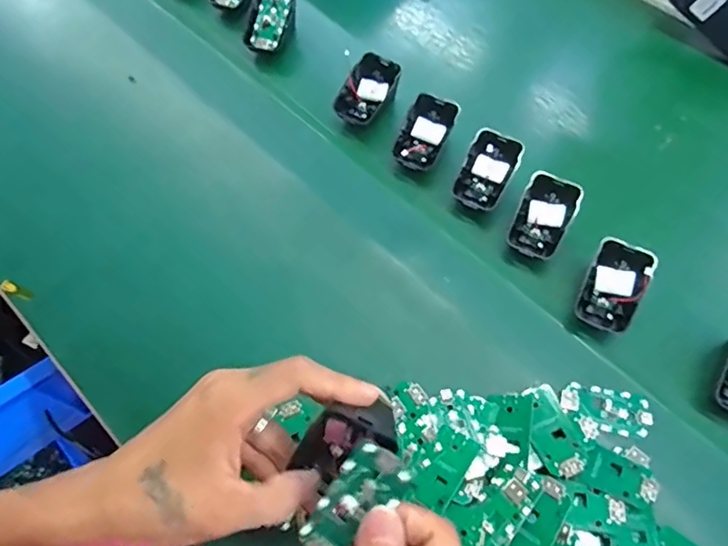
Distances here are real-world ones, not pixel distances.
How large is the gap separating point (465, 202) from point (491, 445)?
8.17 inches

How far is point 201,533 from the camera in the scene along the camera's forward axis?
0.247m

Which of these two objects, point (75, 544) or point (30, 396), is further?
point (30, 396)

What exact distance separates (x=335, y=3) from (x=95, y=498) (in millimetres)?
864

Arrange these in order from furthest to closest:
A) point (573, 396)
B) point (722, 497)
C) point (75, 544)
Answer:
point (722, 497) → point (573, 396) → point (75, 544)

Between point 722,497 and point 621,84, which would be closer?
point 722,497

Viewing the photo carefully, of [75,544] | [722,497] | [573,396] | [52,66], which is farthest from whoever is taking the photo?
[52,66]

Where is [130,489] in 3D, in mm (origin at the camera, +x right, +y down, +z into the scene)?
(-107, 100, 247)

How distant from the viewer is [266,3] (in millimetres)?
566

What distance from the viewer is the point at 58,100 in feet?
2.146

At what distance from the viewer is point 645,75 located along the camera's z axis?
63.4 centimetres

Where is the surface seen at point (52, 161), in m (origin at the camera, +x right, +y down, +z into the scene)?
(-0.374, -0.134, 0.657)

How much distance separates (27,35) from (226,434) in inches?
24.41

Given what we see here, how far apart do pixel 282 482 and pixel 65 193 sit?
534mm

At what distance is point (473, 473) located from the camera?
0.352 meters

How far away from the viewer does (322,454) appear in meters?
0.301

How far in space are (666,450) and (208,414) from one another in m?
0.460

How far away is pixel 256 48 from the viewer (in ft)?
1.842

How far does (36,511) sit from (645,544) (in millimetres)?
349

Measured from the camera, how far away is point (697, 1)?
53.3 cm

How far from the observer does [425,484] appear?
0.351 metres

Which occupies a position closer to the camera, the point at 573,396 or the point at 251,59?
the point at 573,396

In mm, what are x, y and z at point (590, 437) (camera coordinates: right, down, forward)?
(159, 115, 363)
